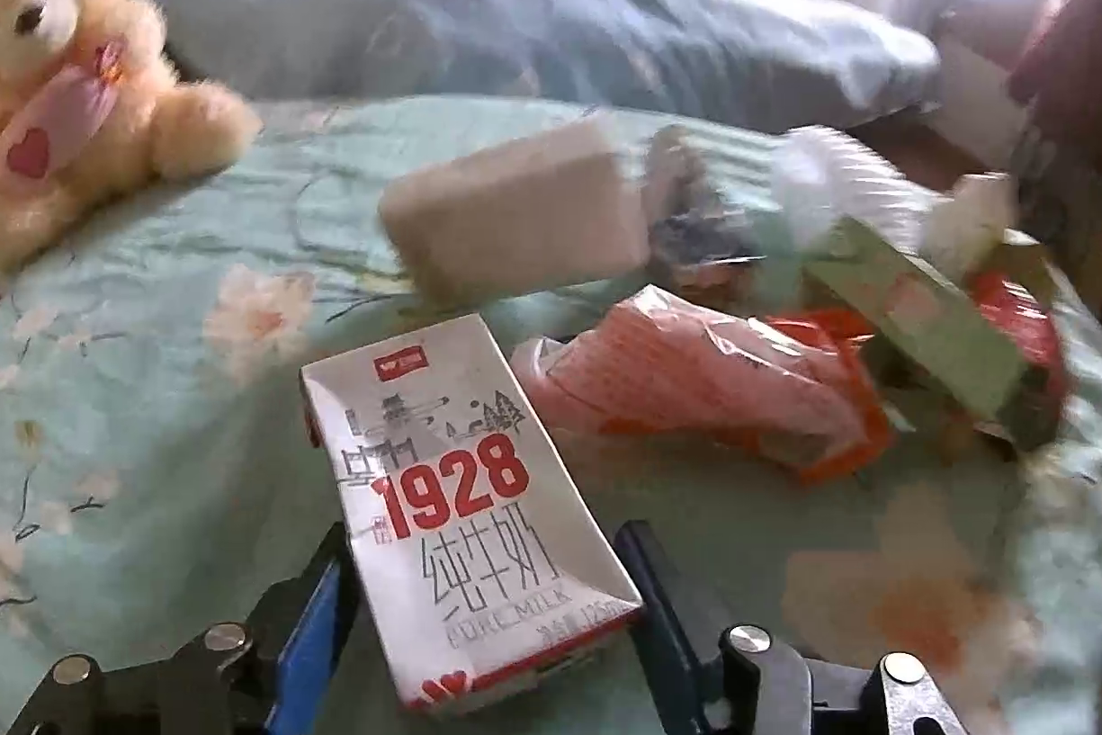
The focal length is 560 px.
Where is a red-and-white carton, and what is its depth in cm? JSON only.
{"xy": [485, 561], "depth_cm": 10.0}
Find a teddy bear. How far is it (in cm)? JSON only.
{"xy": [95, 147], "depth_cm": 24.0}
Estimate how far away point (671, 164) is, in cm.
19.0
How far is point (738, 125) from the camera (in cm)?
58.4
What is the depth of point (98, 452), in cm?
15.8
